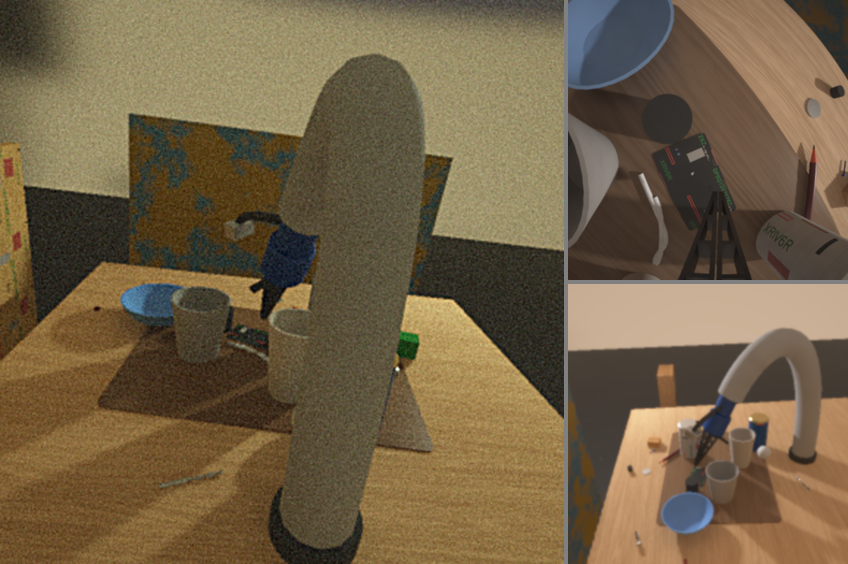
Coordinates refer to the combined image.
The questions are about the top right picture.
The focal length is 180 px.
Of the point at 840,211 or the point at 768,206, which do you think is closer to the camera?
the point at 768,206

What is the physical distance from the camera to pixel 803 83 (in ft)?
0.67

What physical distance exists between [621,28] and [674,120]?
0.13 metres

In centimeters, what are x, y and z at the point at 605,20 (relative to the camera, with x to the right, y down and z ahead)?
(-11.5, -13.3, 15.3)

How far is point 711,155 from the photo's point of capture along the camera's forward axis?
175mm

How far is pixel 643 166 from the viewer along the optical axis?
0.16 metres

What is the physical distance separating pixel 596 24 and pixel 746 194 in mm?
250

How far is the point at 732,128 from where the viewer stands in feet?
0.59

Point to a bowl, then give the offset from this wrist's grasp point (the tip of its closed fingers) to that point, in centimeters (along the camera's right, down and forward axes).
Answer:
(605, 40), offset (-11.6, -15.0, 1.4)

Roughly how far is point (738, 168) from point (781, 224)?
2.87 inches

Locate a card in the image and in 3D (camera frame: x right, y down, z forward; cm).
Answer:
[692,178], at (-1.5, 3.6, 17.1)

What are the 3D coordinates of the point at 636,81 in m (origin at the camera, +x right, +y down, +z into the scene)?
(-0.070, -0.057, 0.164)

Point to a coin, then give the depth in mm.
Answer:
[813,108], 202 mm

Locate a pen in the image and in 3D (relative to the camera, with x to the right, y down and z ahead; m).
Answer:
[811,185], at (0.122, 0.054, 0.189)

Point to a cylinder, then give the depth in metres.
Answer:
(667, 118), 0.131 metres

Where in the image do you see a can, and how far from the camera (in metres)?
(812,251), 0.108 metres

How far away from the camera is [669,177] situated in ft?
0.55

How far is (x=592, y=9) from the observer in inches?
5.46

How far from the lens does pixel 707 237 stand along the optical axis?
0.569 ft

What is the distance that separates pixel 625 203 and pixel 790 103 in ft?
0.69

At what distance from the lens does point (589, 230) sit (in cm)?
15.0
